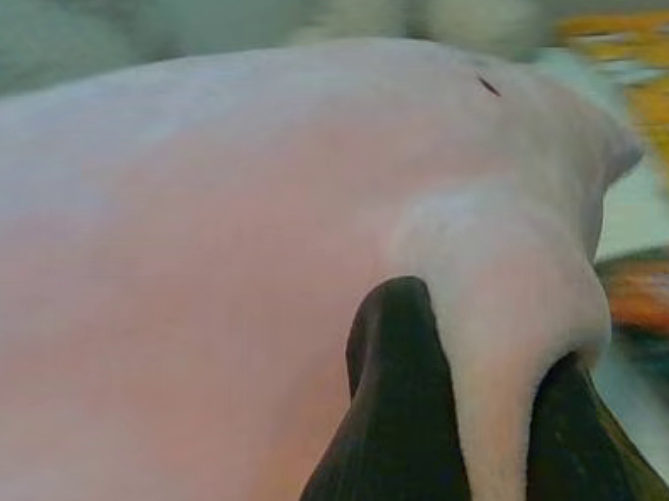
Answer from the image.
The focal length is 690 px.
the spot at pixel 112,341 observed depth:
13.1 cm
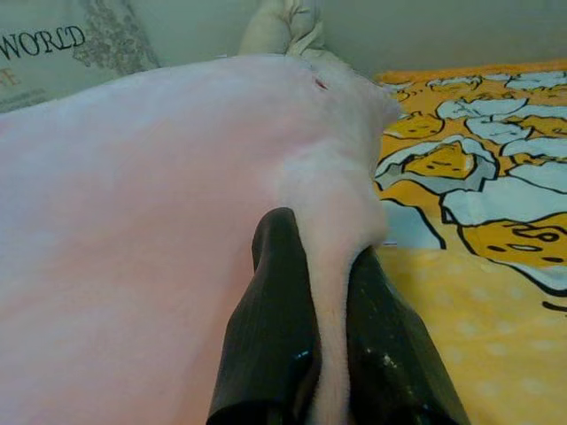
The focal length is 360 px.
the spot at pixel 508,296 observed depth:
27.6 cm
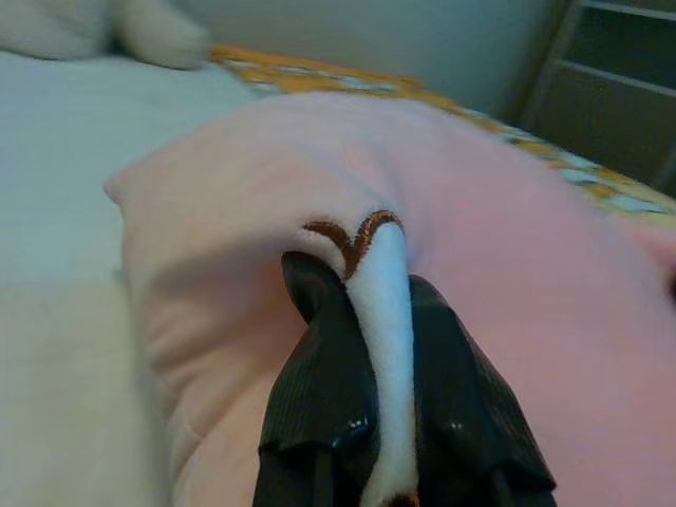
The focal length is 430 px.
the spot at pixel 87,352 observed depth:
34.4 cm
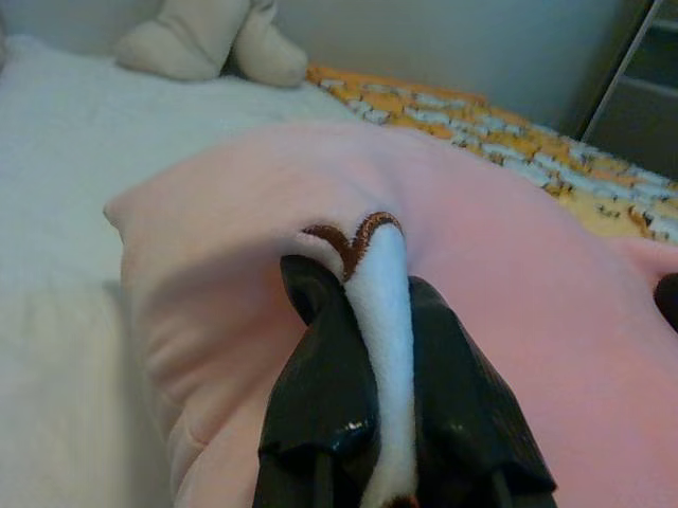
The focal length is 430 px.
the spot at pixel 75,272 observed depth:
42.5 cm
